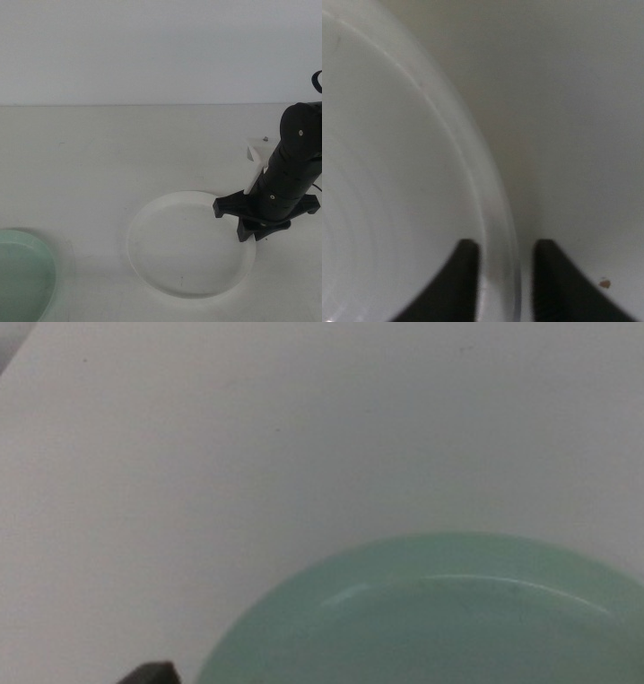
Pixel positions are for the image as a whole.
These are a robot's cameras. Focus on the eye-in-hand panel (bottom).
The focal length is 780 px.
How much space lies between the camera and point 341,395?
0.47 m

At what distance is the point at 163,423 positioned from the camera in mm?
453

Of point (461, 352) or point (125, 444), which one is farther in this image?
point (461, 352)

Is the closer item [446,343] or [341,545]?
[341,545]

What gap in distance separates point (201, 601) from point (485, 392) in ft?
0.72

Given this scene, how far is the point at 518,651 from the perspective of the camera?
0.29m

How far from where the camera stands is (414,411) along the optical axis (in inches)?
17.47

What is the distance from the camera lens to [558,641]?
0.951 feet

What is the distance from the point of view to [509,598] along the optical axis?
1.022 ft

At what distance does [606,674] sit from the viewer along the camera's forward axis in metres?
0.28

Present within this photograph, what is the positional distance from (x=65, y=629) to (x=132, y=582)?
0.108 feet

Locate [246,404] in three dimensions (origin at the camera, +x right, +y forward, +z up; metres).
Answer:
(-0.043, 0.465, 0.057)

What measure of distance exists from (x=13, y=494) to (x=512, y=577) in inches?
9.78

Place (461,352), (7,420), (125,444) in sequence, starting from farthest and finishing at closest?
(461,352)
(7,420)
(125,444)

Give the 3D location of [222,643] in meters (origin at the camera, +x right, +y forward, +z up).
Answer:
(-0.036, 0.292, -0.051)

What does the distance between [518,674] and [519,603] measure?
0.04 m

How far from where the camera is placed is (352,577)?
32.5 cm

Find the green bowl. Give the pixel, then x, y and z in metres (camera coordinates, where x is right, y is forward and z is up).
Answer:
(442, 655), at (0.045, 0.291, -0.057)
